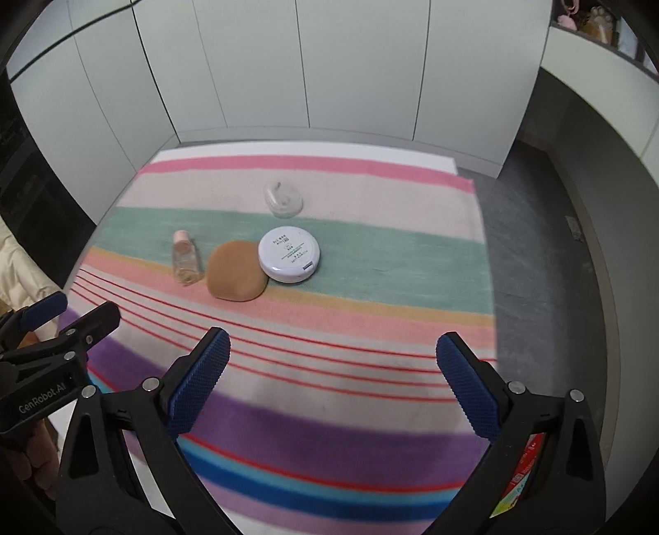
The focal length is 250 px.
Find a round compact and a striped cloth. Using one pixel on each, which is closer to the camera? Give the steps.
Round compact: pixel (289, 253), depth ≈ 22.7 cm
Striped cloth: pixel (333, 424), depth ≈ 16.8 cm
Comparison: 16.8 < 22.7
Closer: striped cloth
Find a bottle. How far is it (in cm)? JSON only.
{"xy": [184, 253], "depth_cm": 24.8}
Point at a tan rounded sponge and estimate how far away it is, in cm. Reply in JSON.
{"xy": [234, 273], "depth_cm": 22.5}
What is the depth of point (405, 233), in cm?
26.0
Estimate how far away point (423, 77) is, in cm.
72.1
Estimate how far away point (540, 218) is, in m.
0.847
